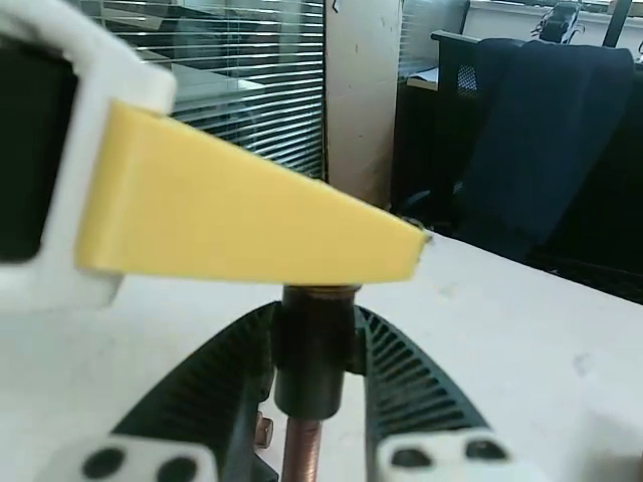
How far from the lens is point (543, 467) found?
0.26 m

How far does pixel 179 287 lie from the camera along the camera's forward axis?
0.36 m

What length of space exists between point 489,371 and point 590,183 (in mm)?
349

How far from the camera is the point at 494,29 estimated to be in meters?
1.98

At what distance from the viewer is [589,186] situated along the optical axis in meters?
0.56

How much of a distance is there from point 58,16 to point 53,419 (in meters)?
0.25

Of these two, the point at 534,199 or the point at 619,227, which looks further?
the point at 619,227

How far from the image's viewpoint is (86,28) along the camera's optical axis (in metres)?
0.06

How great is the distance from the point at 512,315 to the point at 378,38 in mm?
1082

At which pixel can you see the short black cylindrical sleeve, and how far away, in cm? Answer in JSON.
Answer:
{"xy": [312, 377], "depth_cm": 12.1}

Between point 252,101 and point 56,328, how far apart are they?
80.2cm

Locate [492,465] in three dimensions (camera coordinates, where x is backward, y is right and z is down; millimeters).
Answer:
(-73, 26, 36)

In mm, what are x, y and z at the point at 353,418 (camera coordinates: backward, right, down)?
(-272, 13, 106)

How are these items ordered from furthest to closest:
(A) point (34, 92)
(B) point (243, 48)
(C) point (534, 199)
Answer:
1. (B) point (243, 48)
2. (C) point (534, 199)
3. (A) point (34, 92)

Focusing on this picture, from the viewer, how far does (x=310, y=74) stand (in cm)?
111.8

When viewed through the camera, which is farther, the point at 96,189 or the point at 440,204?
the point at 440,204

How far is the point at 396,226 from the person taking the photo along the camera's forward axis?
10.8 cm

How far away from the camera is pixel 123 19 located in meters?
0.76
